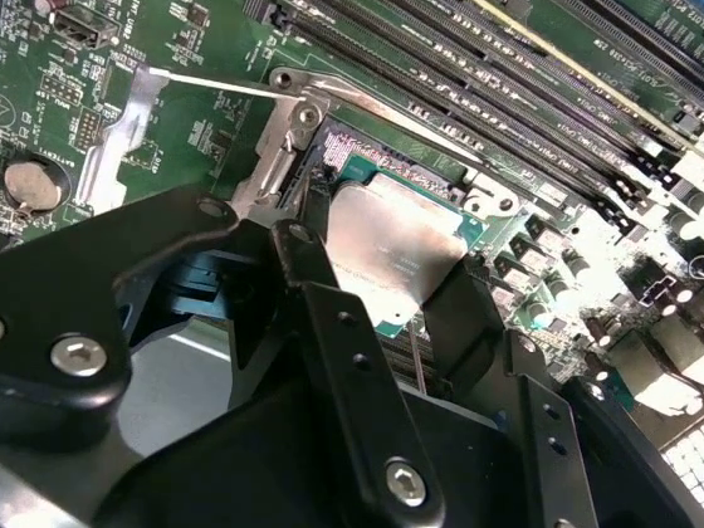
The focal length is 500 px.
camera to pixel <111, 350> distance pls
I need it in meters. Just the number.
0.065

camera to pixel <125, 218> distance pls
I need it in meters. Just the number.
0.091

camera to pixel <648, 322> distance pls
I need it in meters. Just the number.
0.223

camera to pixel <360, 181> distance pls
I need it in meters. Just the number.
0.139

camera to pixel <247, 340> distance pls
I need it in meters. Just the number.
0.108

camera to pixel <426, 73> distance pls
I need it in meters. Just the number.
0.165

